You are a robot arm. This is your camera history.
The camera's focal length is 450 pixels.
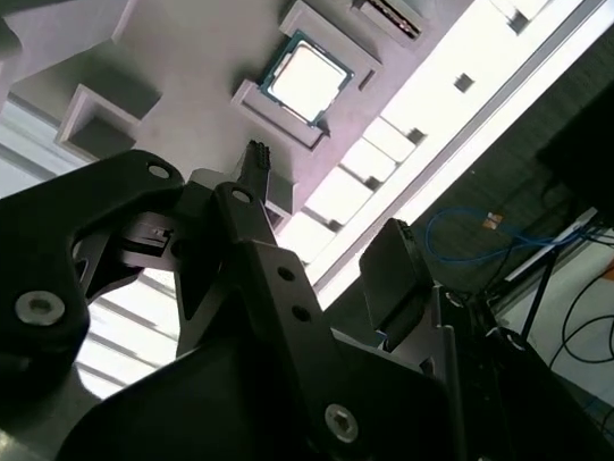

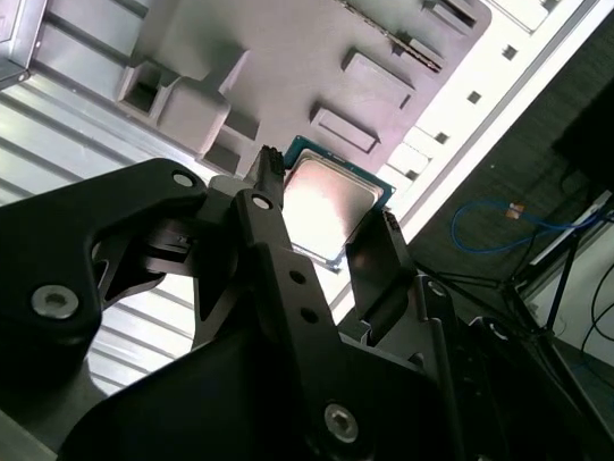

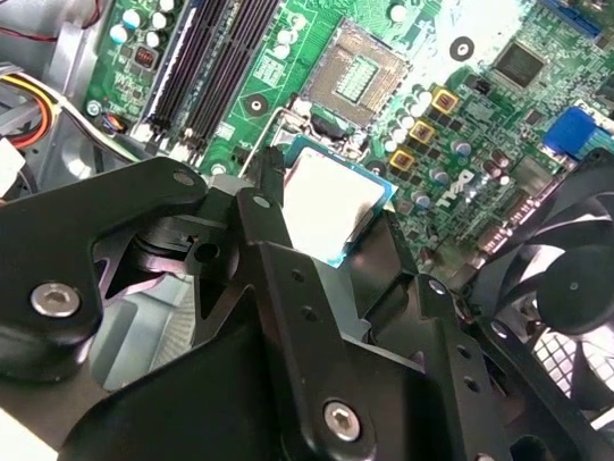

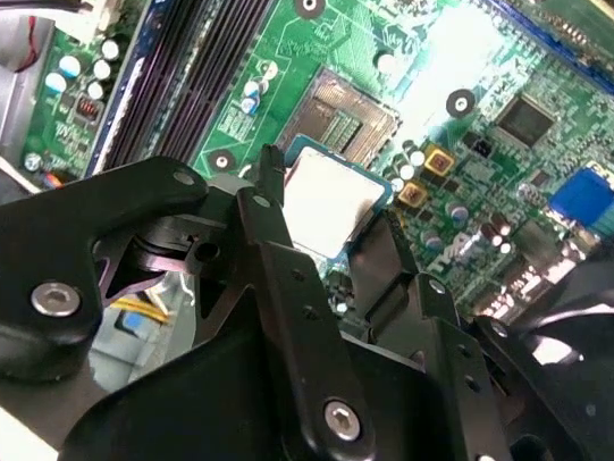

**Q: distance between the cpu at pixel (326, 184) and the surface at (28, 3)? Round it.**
roughly 11 cm

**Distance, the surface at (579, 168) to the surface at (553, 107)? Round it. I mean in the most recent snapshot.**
Close to 3 cm.

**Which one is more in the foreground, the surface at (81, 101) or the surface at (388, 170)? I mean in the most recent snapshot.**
Pretty sure it's the surface at (81, 101).

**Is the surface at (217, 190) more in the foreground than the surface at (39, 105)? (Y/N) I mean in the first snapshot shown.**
Y.

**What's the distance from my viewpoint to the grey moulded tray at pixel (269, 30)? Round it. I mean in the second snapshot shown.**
The camera is 33 cm from the grey moulded tray at pixel (269, 30).

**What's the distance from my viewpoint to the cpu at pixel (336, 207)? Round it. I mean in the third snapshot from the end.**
The cpu at pixel (336, 207) sits about 15 cm away.

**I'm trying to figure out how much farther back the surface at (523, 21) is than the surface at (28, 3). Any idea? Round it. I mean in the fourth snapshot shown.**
by 4 cm

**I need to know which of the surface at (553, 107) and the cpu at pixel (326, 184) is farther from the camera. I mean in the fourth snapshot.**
The surface at (553, 107) is the farther one.

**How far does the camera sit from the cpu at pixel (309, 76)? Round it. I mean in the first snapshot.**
24 cm.

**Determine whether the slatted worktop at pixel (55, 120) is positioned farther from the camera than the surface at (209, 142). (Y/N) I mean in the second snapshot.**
Y.

